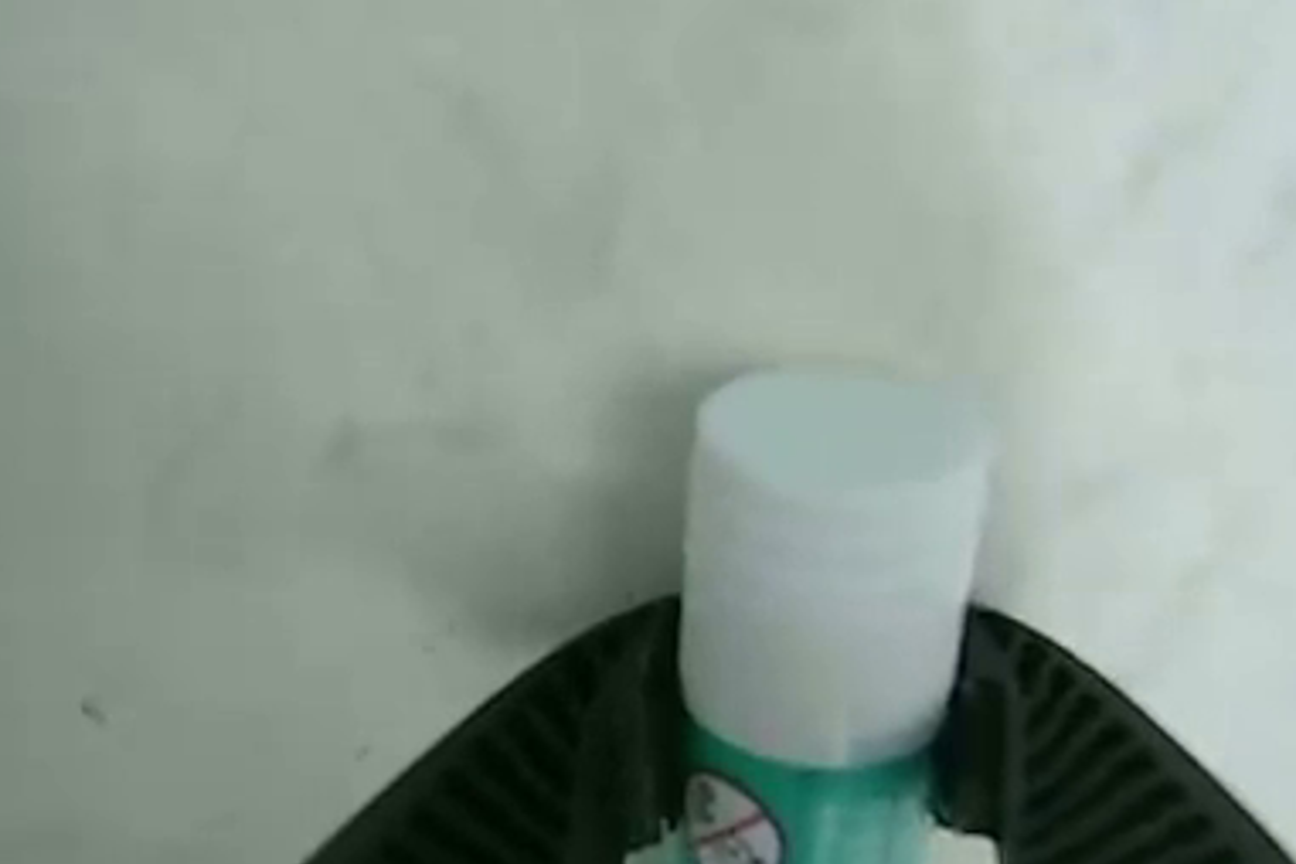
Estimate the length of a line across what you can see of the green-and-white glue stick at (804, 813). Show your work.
Actual size ~ 2.0 cm
Opposite edges: (686, 802), (926, 826)
Size in pixels = sqrt((926 - 686)**2 + (826 - 802)**2) = 241 px
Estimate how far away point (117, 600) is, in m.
0.14
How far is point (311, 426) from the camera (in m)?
0.13
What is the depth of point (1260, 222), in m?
0.13
